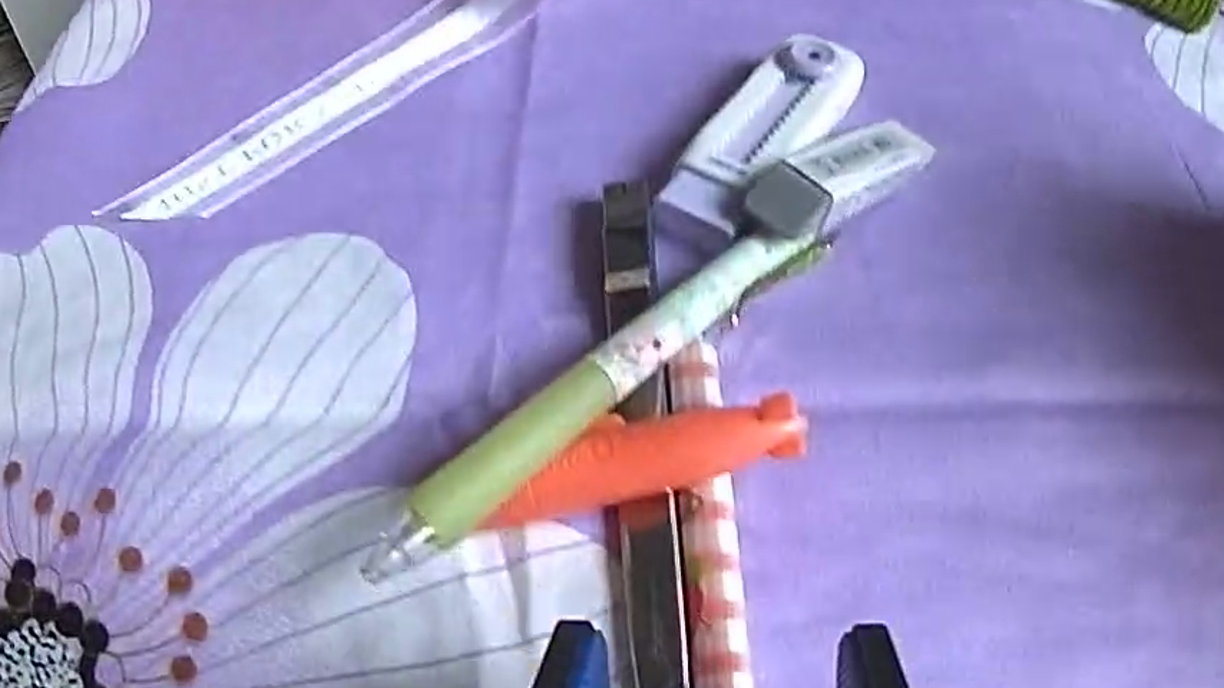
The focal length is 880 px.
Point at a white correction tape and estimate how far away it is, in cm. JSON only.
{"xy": [761, 121], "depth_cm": 20.5}
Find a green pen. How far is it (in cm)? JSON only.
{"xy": [591, 397], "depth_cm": 15.3}
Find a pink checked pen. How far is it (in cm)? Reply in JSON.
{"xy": [728, 639], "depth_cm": 14.8}
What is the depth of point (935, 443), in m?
0.18
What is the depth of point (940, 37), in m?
0.25
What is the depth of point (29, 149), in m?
0.20
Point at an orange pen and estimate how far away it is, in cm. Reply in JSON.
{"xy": [648, 459], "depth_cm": 15.4}
